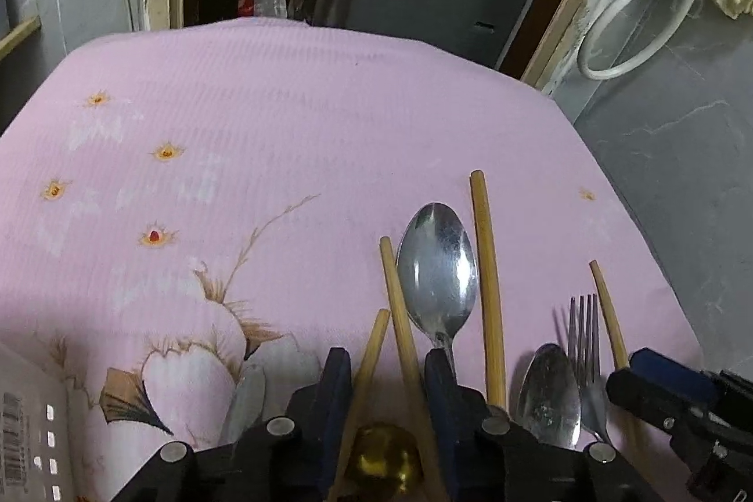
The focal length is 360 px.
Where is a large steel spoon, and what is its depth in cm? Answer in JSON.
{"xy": [436, 263], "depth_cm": 14.0}
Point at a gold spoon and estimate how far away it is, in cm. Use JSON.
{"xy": [384, 468], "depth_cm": 10.9}
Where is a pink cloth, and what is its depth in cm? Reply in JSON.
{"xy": [165, 163], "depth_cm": 14.2}
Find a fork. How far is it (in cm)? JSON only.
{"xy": [584, 326], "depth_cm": 16.3}
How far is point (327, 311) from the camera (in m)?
0.134
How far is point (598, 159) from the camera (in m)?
0.629
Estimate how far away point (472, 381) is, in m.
0.135
